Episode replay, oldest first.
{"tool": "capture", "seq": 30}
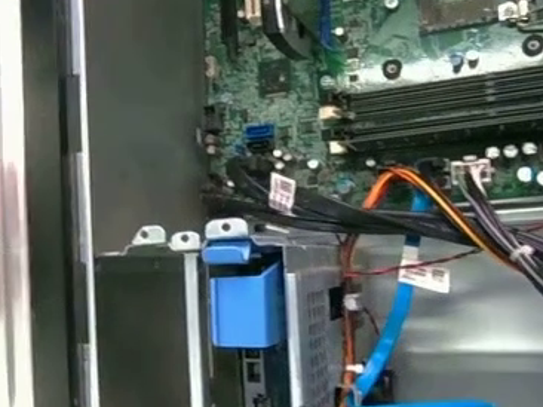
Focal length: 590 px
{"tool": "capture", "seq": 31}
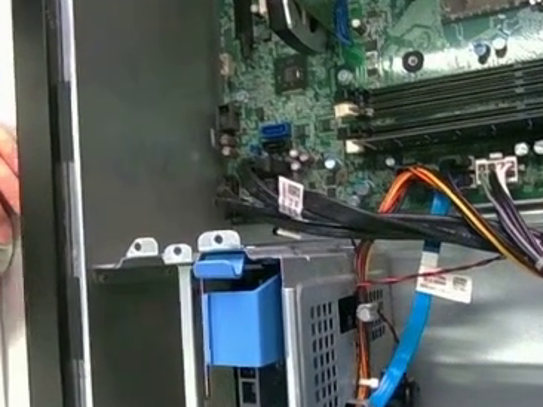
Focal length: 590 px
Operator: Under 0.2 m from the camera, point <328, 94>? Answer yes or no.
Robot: No.
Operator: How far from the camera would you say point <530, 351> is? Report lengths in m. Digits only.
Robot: 0.308
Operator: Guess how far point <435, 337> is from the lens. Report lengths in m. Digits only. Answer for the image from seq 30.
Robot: 0.344
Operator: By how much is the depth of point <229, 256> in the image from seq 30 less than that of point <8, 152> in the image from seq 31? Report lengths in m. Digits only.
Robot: 0.257
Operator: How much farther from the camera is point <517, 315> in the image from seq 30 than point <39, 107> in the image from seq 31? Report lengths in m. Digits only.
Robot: 0.099
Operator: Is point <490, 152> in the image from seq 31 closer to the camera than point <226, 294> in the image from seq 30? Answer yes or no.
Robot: No.
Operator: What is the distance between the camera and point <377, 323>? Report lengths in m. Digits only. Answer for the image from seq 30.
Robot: 0.356
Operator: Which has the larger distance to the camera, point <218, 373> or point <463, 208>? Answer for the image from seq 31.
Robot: point <463, 208>
